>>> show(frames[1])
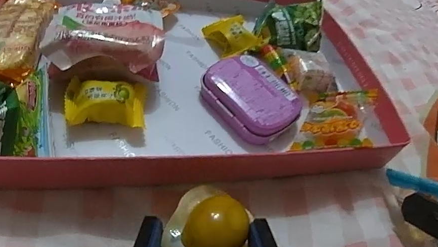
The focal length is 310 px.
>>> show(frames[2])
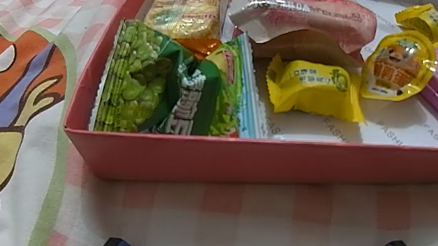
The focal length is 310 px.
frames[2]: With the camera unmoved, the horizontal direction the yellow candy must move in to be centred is left.
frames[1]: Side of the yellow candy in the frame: left.
